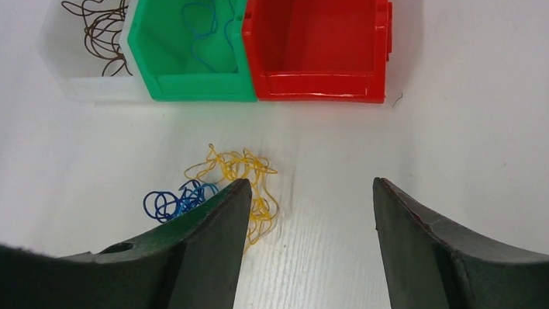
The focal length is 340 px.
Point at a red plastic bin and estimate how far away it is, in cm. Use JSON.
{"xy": [318, 17], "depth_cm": 36.0}
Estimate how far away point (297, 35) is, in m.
0.360
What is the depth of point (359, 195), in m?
0.301
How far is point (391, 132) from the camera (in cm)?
30.8
